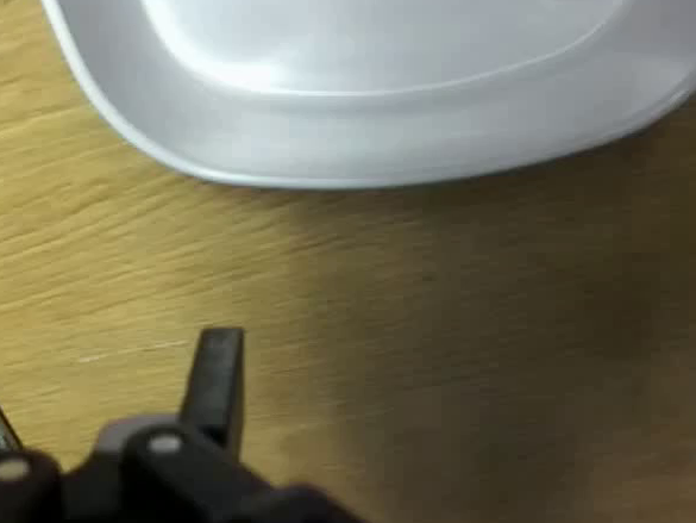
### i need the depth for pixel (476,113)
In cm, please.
about 25.6 centimetres

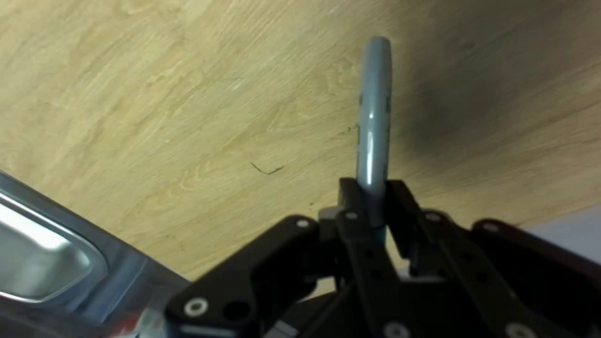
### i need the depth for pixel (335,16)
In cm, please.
about 28.8 centimetres

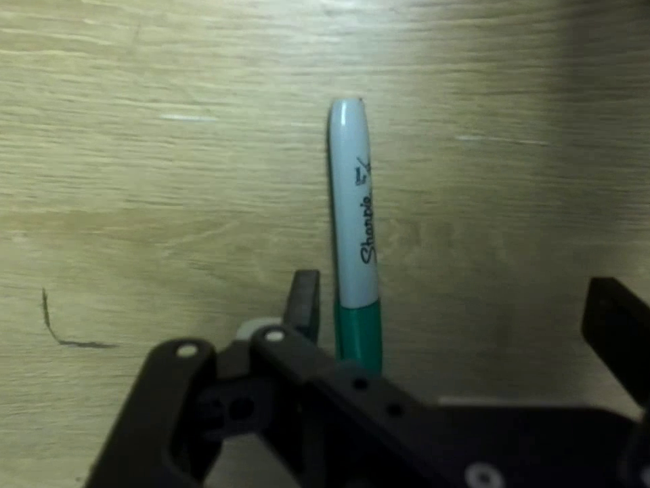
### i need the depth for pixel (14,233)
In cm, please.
about 22.1 centimetres

